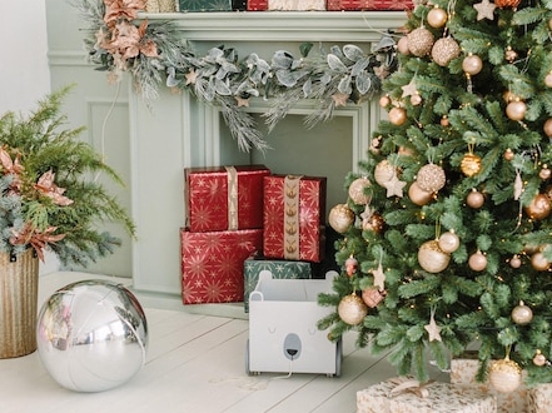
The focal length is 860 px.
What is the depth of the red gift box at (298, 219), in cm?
326.4
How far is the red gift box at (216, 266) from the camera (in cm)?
337.9
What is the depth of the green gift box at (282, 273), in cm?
326.2
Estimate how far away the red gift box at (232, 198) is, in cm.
334.8
